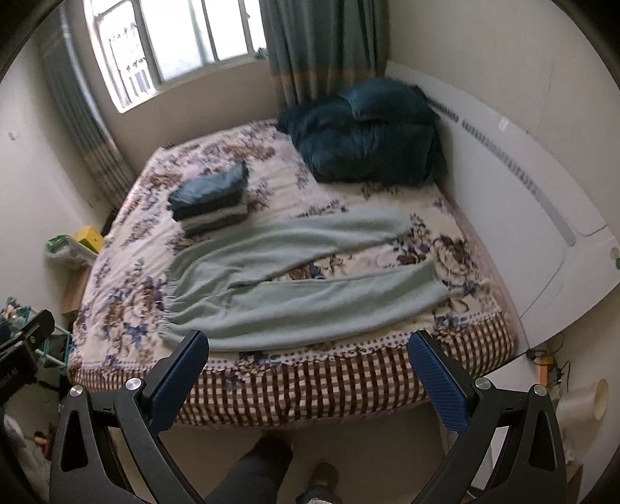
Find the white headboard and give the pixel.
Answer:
[543, 232]

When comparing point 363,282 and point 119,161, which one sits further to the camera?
point 119,161

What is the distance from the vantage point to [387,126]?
2.712 feet

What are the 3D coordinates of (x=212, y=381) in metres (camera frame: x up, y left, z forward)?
(-0.314, 0.261, 0.544)

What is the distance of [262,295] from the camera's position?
68.7cm

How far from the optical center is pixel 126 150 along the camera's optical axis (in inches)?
57.00

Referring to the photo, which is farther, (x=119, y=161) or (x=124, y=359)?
(x=119, y=161)

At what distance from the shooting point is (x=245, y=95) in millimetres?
1401

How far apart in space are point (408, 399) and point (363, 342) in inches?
7.80

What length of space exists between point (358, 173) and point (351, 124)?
0.724ft

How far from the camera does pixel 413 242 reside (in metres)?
0.762

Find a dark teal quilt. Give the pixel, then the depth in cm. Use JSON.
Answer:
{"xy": [368, 131], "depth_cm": 84.2}

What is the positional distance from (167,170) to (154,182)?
0.119m

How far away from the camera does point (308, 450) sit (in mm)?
762

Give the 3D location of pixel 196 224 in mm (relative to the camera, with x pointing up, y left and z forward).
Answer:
(153, 435, 834)

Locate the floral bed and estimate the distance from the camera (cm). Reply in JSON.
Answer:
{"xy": [128, 310], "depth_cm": 69.8}

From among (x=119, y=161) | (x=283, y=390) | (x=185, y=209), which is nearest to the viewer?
(x=283, y=390)

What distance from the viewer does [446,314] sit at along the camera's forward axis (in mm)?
600

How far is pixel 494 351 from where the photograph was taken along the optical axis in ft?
1.684

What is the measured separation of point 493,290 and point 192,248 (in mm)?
1088
